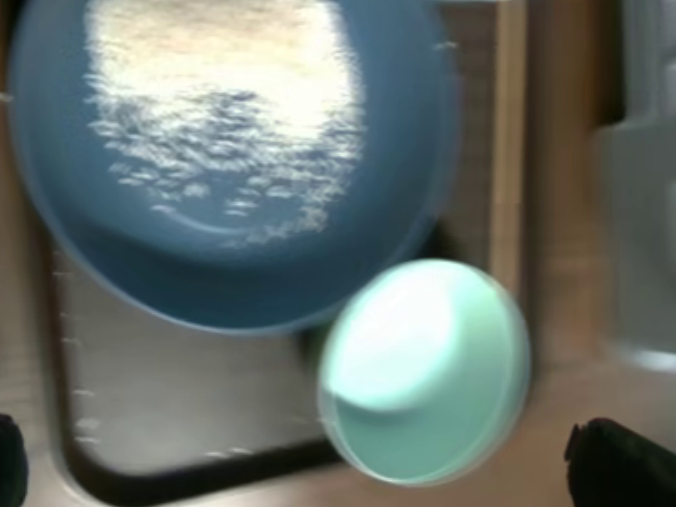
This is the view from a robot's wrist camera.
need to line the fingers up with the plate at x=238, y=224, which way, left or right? Left
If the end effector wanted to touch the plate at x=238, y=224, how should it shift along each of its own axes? 0.030 m to the left / 0.057 m down / 0.213 m forward
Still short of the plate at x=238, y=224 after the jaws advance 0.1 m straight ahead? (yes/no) Yes
